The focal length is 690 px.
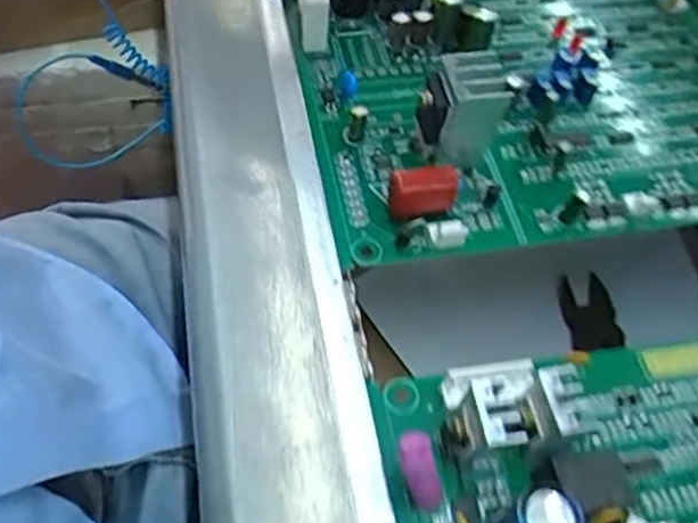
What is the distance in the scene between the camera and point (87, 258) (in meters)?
0.418

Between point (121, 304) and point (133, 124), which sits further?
point (133, 124)

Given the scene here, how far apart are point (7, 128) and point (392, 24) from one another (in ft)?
1.635

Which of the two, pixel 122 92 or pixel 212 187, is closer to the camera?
pixel 212 187

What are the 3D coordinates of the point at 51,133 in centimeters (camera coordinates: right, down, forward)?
(-28.3, -12.2, 64.4)

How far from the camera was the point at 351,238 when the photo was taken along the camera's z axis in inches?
9.17

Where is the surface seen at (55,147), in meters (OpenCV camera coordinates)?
(-0.287, -0.111, 0.660)

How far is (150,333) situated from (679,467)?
27.2 cm

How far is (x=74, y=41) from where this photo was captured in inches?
22.03

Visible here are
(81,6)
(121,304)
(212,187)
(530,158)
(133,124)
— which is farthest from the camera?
(133,124)

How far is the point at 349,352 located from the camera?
0.663 ft

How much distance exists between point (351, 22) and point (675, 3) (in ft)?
0.482

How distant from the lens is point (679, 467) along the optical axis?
0.200 m

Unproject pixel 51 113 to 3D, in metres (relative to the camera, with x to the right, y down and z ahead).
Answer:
(-0.274, -0.137, 0.623)

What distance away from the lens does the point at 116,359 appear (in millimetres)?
349

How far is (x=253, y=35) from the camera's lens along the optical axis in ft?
0.884

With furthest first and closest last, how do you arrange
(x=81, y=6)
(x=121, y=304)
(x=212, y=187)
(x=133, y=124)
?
(x=133, y=124), (x=81, y=6), (x=121, y=304), (x=212, y=187)

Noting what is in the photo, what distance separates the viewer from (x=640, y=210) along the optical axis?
0.245 m

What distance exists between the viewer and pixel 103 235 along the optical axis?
0.434m

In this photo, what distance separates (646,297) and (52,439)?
286 millimetres

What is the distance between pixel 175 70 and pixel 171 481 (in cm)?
19.4

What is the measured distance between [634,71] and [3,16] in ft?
1.651

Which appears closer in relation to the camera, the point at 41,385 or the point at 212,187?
the point at 212,187
